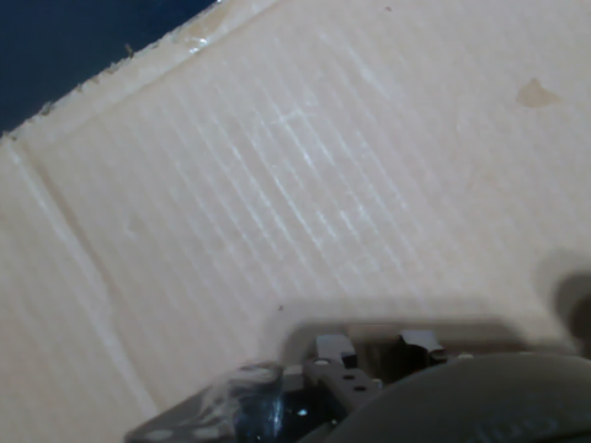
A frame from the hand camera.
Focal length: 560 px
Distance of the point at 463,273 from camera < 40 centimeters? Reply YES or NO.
YES
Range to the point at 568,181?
23.2 centimeters
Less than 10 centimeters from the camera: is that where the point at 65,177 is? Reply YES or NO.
NO
